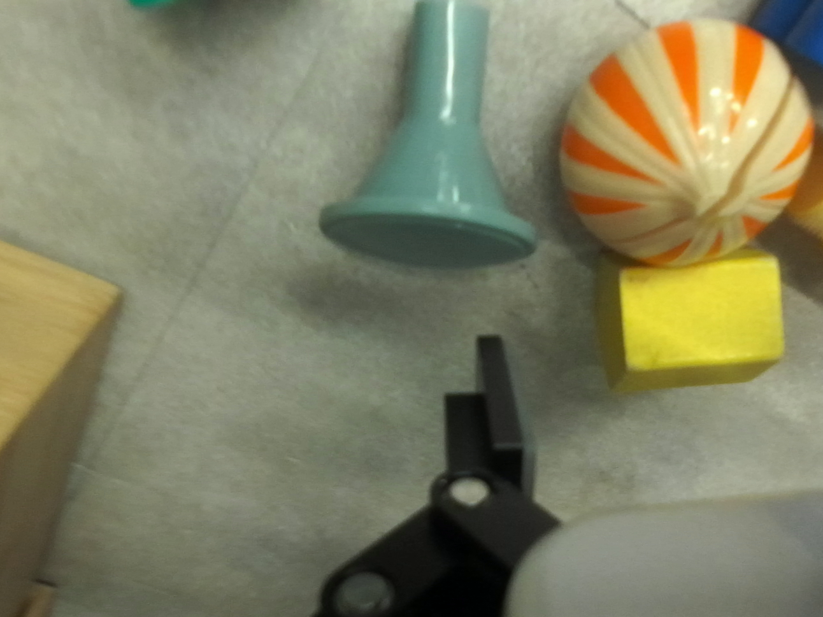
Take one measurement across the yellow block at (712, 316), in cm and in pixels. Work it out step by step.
Real size ≈ 4.7 cm
Opposite edges: (596, 323), (781, 313)
Apparent size = √((781 − 596)² + (323 − 313)²) = 185 px
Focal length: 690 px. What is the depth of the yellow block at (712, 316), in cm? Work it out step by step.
Distance = focal length × real size / apparent size = 690 × 4.7 / 185 = 17.5 cm
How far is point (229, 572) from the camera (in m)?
0.275
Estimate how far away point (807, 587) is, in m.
0.071
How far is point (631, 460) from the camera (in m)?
0.243
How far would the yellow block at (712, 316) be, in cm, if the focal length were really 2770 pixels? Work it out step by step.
Distance = focal length × real size / apparent size = 2770 × 4.7 / 185 = 70.4 cm
